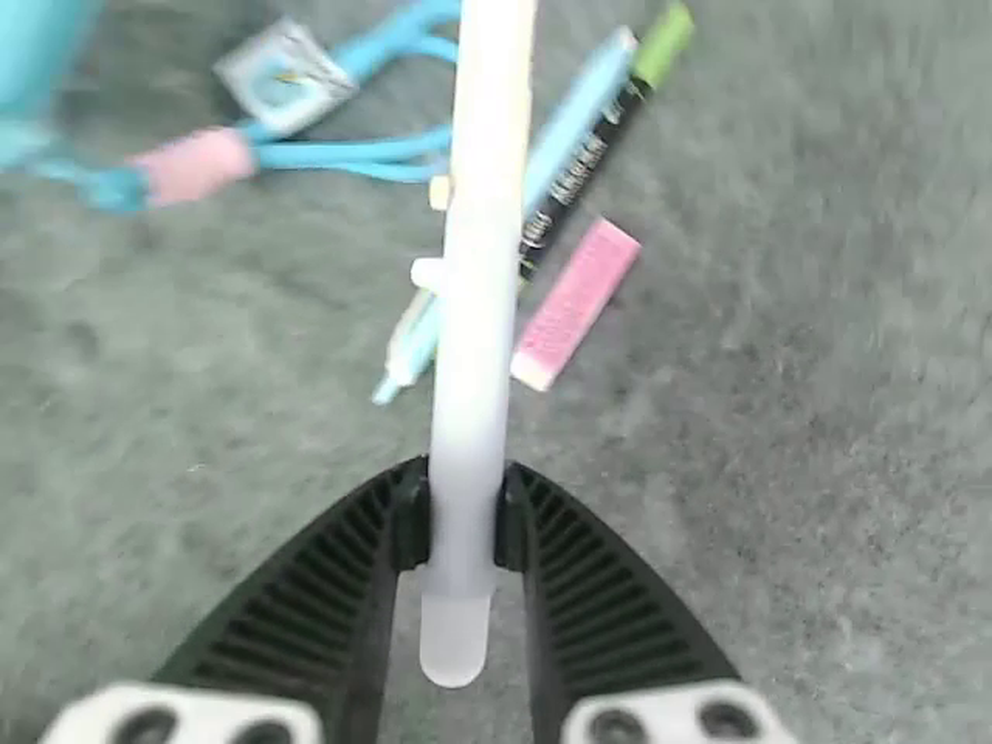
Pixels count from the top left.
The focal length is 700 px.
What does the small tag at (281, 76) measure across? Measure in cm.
3.1 centimeters
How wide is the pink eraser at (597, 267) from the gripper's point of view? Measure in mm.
17 millimeters
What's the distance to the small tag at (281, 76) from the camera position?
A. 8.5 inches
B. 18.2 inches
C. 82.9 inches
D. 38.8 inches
A
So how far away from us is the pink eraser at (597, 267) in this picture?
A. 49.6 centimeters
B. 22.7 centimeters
B
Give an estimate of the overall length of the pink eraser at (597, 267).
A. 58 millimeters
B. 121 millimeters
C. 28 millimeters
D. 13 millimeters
A
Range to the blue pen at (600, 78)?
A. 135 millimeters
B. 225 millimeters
B
